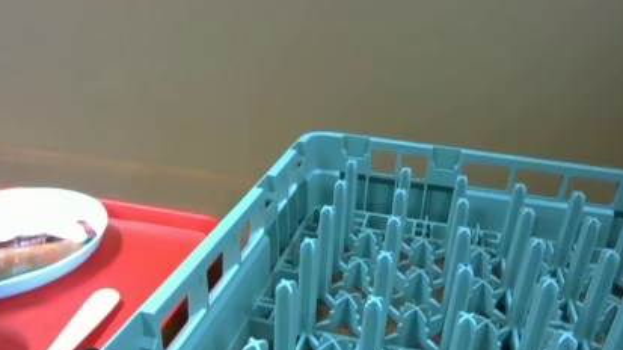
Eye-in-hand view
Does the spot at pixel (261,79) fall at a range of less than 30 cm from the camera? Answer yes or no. no
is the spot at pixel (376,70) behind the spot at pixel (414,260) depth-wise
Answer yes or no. yes
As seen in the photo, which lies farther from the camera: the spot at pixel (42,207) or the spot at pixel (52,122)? spot at pixel (52,122)
